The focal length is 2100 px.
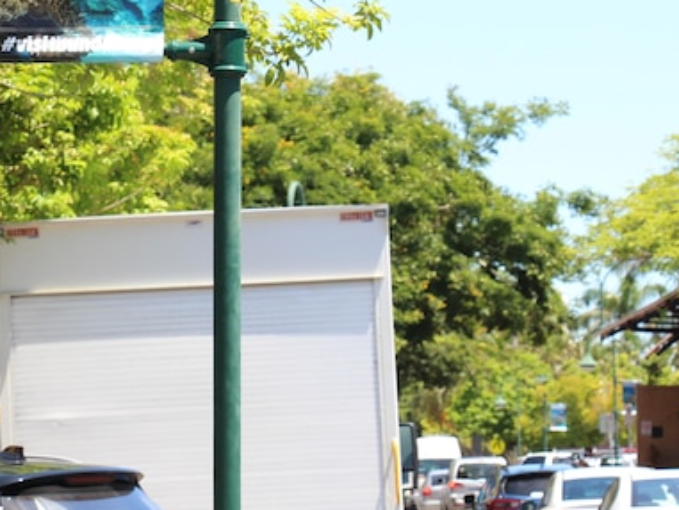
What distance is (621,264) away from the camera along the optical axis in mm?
51561

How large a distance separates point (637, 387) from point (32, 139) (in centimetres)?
5999

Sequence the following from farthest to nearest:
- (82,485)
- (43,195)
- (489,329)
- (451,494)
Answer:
(451,494) → (489,329) → (43,195) → (82,485)

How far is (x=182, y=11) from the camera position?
50.5 ft

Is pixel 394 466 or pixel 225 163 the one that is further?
pixel 394 466

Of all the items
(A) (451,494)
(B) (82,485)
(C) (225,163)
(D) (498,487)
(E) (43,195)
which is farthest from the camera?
(A) (451,494)

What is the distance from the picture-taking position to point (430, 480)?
6096cm

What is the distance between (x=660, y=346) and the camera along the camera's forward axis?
8059 centimetres

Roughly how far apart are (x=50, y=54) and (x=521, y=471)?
2405 cm

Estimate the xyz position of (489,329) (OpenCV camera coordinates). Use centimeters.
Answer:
(277, 137, 3930)

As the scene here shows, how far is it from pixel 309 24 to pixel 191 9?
1074mm

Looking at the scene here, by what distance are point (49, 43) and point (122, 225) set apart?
443 cm

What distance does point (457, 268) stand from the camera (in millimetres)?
38117

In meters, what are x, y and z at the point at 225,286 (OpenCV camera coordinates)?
(-0.48, 0.13, 8.86)

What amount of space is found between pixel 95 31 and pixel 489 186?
101ft

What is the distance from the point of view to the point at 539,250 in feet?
127

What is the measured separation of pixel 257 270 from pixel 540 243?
1000 inches

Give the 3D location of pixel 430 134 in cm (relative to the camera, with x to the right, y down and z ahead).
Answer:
(177, -235, 4108)

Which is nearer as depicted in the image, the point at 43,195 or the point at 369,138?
the point at 43,195

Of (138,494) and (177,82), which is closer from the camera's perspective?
(138,494)

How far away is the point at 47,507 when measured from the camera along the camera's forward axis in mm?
11704

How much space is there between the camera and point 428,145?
40991 mm

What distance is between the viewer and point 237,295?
8.88m
